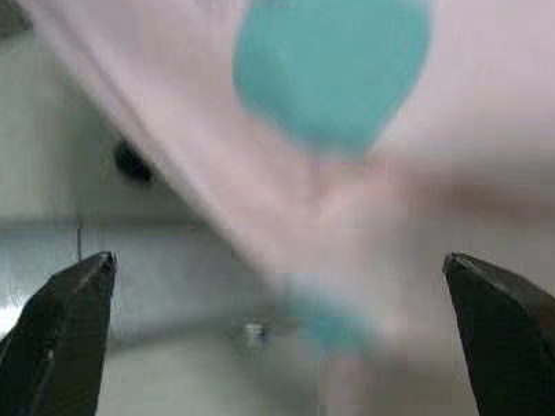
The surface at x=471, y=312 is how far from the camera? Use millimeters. 107
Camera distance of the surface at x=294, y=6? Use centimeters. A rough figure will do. 12
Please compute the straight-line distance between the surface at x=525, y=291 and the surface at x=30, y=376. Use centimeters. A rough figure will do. 8
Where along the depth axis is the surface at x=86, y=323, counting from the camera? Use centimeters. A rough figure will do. 9
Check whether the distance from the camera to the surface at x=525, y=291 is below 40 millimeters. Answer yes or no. No.
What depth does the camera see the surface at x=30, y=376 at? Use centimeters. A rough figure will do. 7
